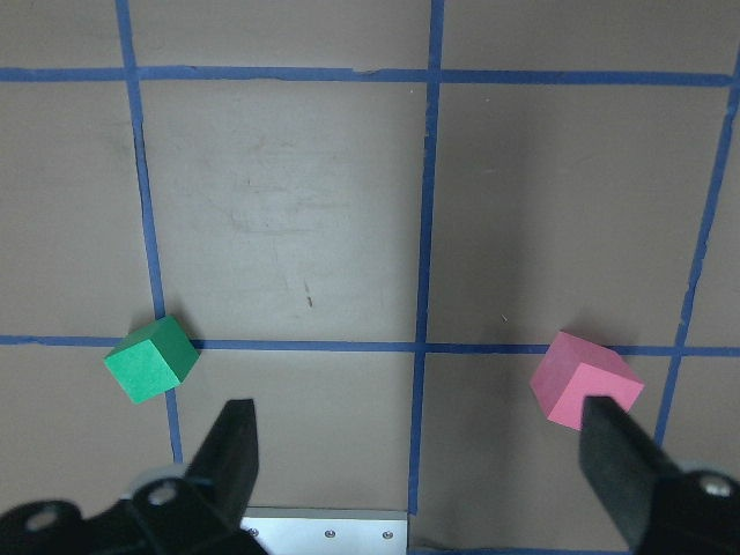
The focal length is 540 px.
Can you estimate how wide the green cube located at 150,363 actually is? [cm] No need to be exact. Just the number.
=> 7
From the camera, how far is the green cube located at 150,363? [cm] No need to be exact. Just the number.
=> 45
